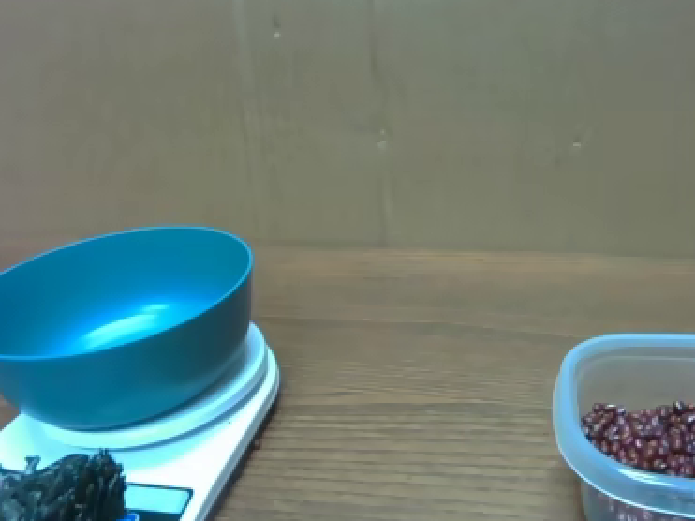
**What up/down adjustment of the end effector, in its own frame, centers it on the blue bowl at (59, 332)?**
down: 14.1 cm

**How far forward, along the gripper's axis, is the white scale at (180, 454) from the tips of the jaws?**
19.4 cm

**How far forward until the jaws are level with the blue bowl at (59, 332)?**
28.1 cm

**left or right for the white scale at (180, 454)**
left

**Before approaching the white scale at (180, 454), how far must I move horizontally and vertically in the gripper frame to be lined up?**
left: 13.5 cm and down: 16.7 cm

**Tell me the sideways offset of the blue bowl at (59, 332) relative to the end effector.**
left: 24.6 cm

